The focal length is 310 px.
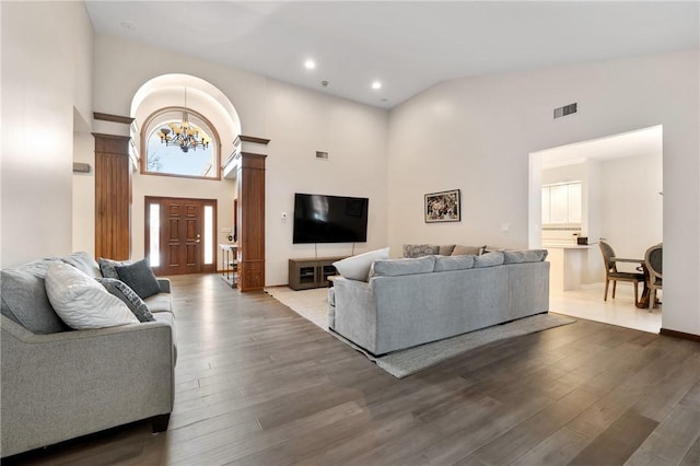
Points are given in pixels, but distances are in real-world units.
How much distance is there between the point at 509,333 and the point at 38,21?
5459 mm

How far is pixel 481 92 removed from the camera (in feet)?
18.2

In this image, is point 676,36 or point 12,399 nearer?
point 12,399

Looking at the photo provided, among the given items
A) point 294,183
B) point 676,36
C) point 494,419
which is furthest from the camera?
point 294,183

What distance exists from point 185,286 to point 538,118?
722cm

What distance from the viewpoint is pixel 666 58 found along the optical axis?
3494mm

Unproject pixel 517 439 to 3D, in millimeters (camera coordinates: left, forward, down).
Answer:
(-942, 1715, 1157)

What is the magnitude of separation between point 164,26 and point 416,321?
5500 mm

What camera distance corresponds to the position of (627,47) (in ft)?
11.8

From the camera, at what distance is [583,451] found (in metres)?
1.63

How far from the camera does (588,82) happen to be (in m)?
4.19

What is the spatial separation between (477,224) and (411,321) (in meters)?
3.36

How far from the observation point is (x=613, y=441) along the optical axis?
1709mm

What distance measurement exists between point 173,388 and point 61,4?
4147 mm

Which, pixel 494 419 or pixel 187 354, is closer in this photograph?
pixel 494 419

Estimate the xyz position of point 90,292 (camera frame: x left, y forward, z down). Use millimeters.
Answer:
(1396, 1642, 320)

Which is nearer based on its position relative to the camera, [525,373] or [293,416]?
[293,416]

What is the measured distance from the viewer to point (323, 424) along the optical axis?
1.83 meters

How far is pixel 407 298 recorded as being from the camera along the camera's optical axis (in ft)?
9.55

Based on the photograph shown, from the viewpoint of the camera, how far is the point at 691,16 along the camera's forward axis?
2.96 metres

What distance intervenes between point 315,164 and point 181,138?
3.11 m

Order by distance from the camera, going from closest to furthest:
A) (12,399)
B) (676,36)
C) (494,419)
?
1. (12,399)
2. (494,419)
3. (676,36)

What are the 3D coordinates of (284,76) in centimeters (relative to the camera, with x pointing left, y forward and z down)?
(130, 611, -314)
